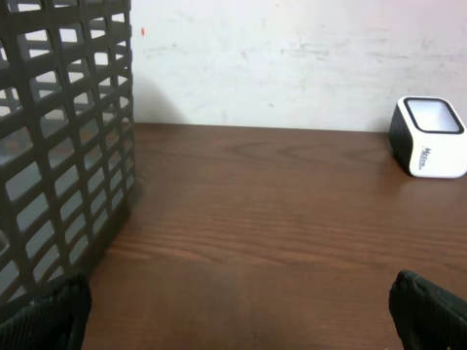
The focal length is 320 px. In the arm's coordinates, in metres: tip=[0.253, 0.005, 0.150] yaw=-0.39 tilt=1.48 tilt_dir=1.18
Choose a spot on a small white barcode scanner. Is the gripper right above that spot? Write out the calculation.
Small white barcode scanner: at (432, 136)
Going straight down, the gripper lands: below the picture
Offset right in the picture ≈ 0.275 m
Offset up in the picture ≈ 0.340 m
Picture right, in the arm's axes = (cos(yaw), sin(yaw)) = (cos(-0.39), sin(-0.39)) = (0.925, -0.380)
Picture up, in the arm's axes = (-sin(yaw), cos(yaw)) = (0.380, 0.925)
Move = offset right × picture right + offset up × picture up = 0.275 × (0.925, -0.380) + 0.340 × (0.380, 0.925) = (0.384, 0.210) m
New position = tip + move = (0.253, 0.005) + (0.384, 0.210) = (0.637, 0.215) m
Length of the move = √(0.384² + 0.210²) = 0.438 m
Lined up (within 0.02 m)? 0.438 ≥ 0.02, so no
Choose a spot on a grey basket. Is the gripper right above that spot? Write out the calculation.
Grey basket: at (32, 146)
Going straight down, the gripper lands: below the picture
Offset right in the picture ≈ -0.122 m
Offset up in the picture ≈ 0.105 m
Picture right, in the arm's axes = (cos(yaw), sin(yaw)) = (cos(-0.39), sin(-0.39)) = (0.925, -0.380)
Picture up, in the arm's axes = (-sin(yaw), cos(yaw)) = (0.380, 0.925)
Move = offset right × picture right + offset up × picture up = -0.122 × (0.925, -0.380) + 0.105 × (0.380, 0.925) = (-0.073, 0.143) m
New position = tip + move = (0.253, 0.005) + (-0.073, 0.143) = (0.180, 0.148) m
Length of the move = √((-0.073)² + 0.143²) = 0.161 m
Lined up (within 0.02 m)? 0.161 ≥ 0.02, so no
